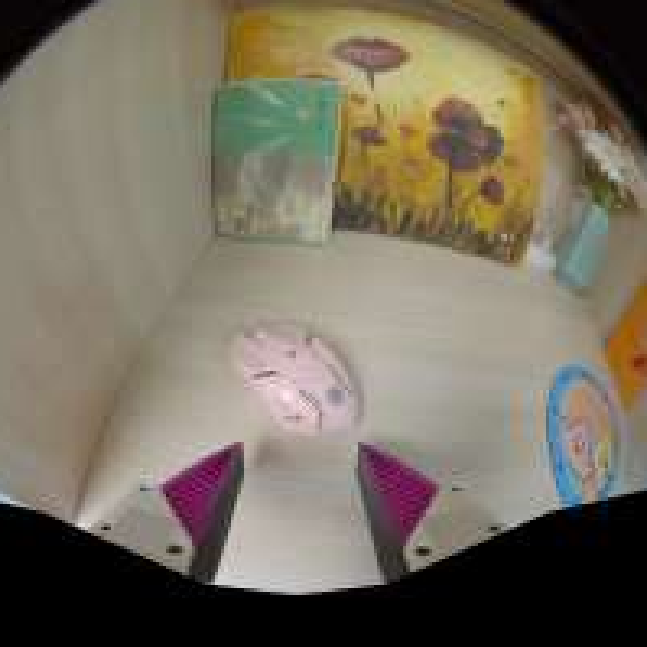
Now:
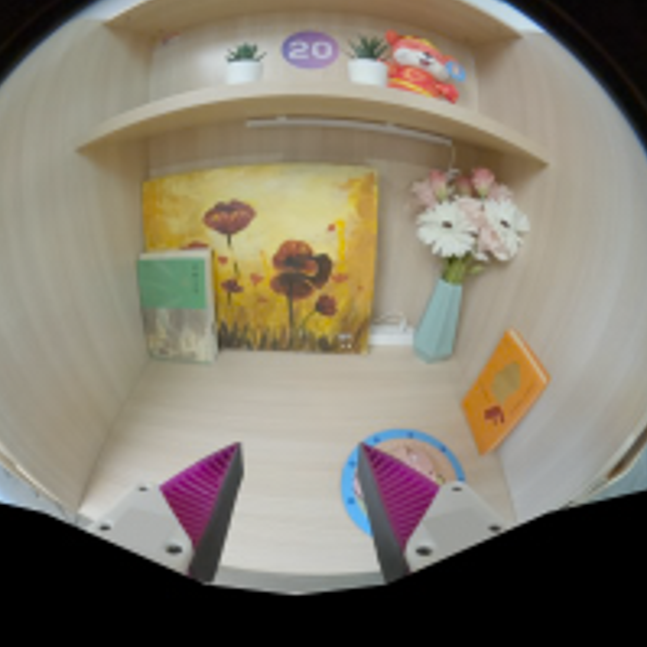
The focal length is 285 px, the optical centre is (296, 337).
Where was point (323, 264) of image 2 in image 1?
[493, 139]
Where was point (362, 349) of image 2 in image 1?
[518, 259]
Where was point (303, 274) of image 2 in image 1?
[471, 143]
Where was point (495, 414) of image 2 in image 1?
[642, 364]
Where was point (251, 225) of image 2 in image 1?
[404, 69]
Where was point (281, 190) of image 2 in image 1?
[441, 46]
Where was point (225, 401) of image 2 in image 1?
[367, 301]
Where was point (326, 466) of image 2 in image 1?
[533, 414]
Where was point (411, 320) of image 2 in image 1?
[552, 241]
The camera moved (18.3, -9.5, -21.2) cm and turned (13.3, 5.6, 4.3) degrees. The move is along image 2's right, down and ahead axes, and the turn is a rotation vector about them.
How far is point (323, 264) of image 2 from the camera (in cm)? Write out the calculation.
Match in image 1: (493, 139)
Lens distortion: too large to triangulate
Estimated depth ≈ 54.5 cm
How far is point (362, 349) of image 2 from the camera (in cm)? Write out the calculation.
Match in image 1: (518, 259)
Lens distortion: too large to triangulate
Estimated depth ≈ 61.8 cm
